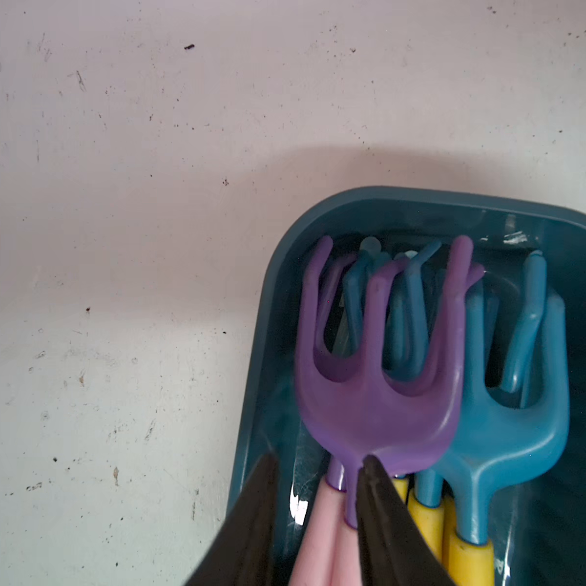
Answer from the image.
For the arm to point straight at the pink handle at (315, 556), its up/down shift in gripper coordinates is 8.1cm down.
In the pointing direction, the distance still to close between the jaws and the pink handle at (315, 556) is 1.9cm.
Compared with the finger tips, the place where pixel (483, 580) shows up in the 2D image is lower.
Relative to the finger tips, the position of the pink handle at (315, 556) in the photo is lower.
